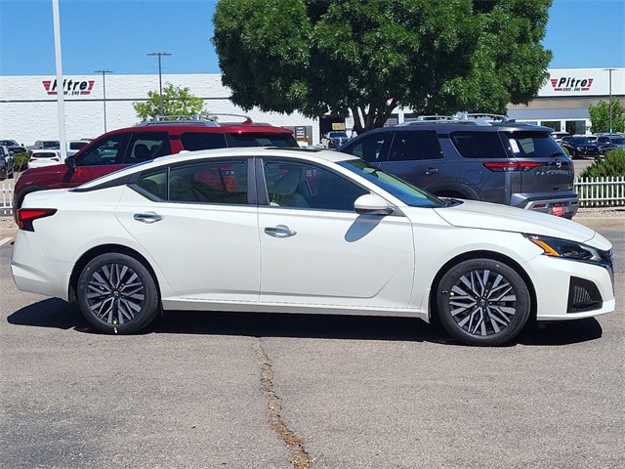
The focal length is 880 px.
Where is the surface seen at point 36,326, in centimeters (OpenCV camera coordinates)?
(-250, 84, 792)

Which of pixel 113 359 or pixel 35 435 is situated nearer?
pixel 35 435

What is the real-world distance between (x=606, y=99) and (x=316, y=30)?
192 feet

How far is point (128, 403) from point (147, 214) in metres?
2.17

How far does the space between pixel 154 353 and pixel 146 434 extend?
1.89 meters

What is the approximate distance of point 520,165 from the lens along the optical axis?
11789 millimetres

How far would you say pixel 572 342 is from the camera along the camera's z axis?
23.2 feet

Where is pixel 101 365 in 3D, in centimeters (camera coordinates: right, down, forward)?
(-158, 98, 654)

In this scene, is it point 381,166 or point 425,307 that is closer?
point 425,307

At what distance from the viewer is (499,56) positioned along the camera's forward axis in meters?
28.5

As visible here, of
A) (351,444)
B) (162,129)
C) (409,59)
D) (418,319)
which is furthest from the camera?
(409,59)

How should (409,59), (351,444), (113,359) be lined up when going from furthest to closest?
(409,59)
(113,359)
(351,444)

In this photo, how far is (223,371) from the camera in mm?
6352

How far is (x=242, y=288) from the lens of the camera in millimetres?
7215

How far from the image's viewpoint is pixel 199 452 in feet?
15.6

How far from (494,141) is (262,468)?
8.38 metres

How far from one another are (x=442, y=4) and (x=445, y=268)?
20.1 meters

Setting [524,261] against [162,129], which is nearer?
[524,261]

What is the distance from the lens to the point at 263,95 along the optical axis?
2931 centimetres

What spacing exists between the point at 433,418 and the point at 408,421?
16cm

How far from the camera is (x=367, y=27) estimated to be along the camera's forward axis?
1025 inches

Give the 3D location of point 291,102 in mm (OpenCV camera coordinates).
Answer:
(-643, -4054, 26812)

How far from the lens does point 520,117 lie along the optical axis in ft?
249
